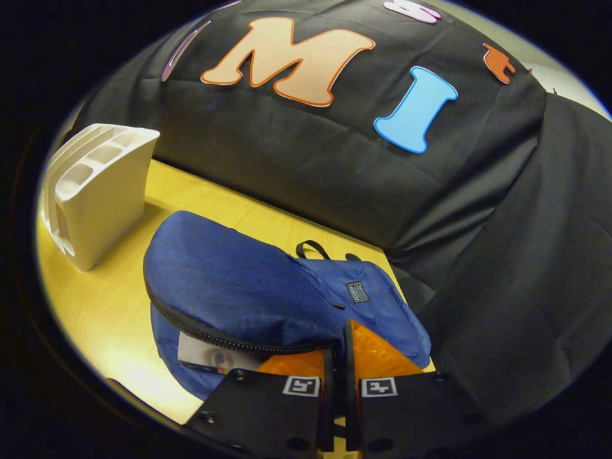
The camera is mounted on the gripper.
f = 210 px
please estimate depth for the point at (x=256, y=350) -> 94 millimetres
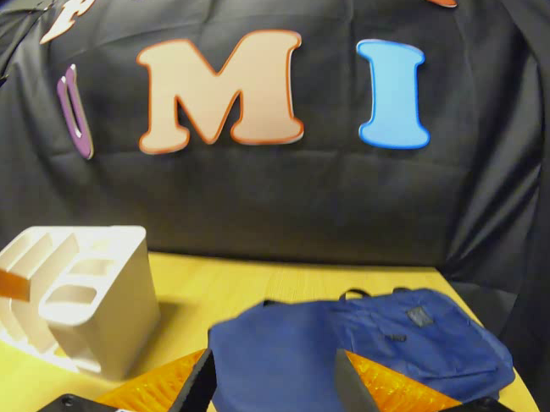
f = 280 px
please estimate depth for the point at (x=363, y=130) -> 515 millimetres
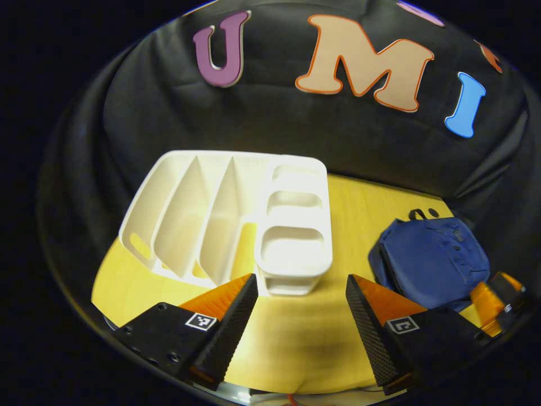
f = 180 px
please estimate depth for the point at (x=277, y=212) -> 280 millimetres
